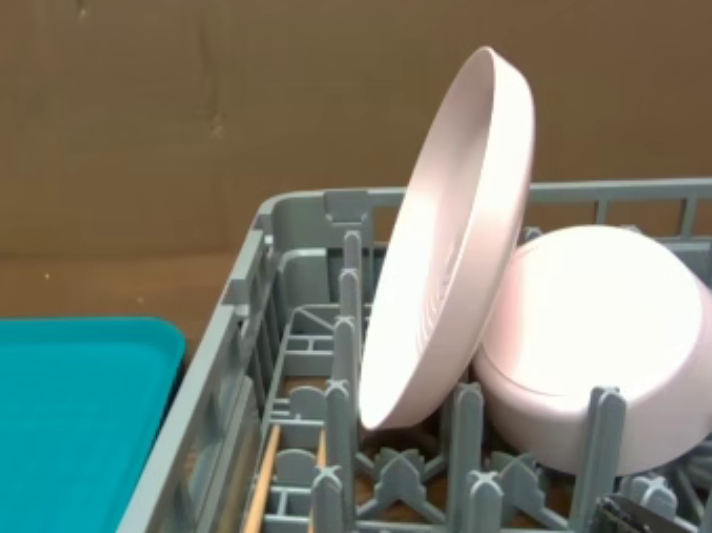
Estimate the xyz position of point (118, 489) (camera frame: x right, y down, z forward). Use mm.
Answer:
(-127, 120, 349)

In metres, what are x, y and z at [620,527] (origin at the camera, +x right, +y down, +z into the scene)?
(0.033, 0.033, 0.091)

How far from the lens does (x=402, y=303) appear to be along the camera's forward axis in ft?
1.226

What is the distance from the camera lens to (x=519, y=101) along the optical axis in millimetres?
280

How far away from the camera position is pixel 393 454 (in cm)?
32.5

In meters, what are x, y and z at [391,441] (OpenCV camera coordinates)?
(0.018, 0.095, 0.373)

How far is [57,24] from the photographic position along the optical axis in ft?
1.803

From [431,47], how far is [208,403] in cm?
38.3

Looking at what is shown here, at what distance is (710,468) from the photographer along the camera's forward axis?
35.4 centimetres

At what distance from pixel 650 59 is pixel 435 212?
0.282 meters

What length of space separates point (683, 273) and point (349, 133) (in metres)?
0.330

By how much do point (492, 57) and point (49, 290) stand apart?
0.444 meters

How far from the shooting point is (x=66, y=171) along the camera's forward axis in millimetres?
605

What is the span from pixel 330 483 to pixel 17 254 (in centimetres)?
53.8

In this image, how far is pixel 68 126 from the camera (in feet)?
1.927

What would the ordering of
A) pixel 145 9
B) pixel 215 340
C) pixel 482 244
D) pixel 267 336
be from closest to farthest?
1. pixel 482 244
2. pixel 215 340
3. pixel 267 336
4. pixel 145 9

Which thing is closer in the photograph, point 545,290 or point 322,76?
point 545,290

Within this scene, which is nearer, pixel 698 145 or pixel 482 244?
pixel 482 244

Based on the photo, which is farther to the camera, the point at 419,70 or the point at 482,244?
the point at 419,70

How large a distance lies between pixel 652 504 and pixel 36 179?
55.2cm

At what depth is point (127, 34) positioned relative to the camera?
21.79 inches

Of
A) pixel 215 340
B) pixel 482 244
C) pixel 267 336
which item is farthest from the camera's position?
pixel 267 336

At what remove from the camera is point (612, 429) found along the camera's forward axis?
278mm
